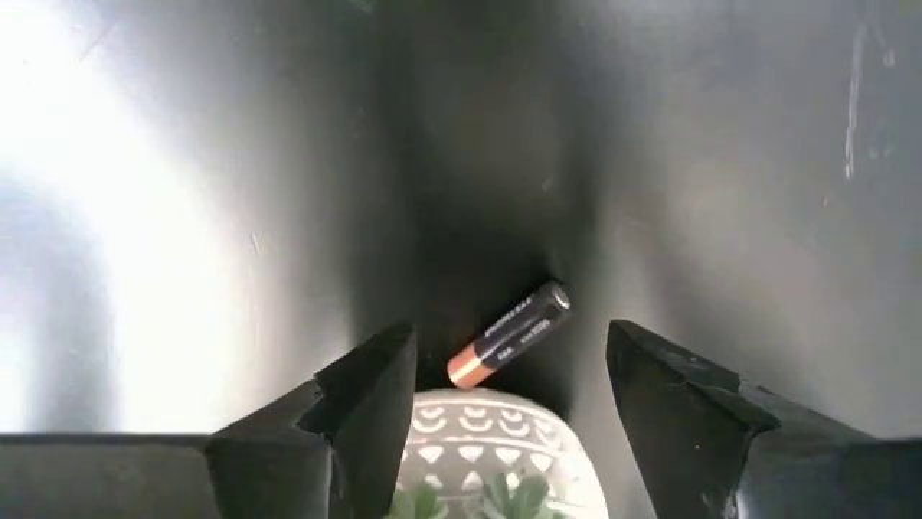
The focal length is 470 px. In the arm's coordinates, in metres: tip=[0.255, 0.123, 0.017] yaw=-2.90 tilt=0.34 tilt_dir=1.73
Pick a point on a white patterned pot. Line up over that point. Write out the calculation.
White patterned pot: at (497, 454)
Where the gripper would land: (508, 301)
Offset right in the picture ~ -0.002 m
Offset up in the picture ~ -0.022 m
Picture right, in the arm's axes = (cos(yaw), sin(yaw)) = (cos(-2.90), sin(-2.90)) = (-0.971, -0.239)
Picture up, in the arm's axes = (-sin(yaw), cos(yaw)) = (0.239, -0.971)
Move = offset right * picture right + offset up * picture up = -0.002 * (-0.971, -0.239) + (-0.022) * (0.239, -0.971) = (-0.003, 0.022) m
Goal = tip + move = (0.255, 0.123) + (-0.003, 0.022) = (0.252, 0.145) m
Distance to move = sqrt((-0.003)**2 + 0.022**2) = 0.022 m
Lined up to begin with (within 0.02 m)? 0.022 >= 0.02, so no
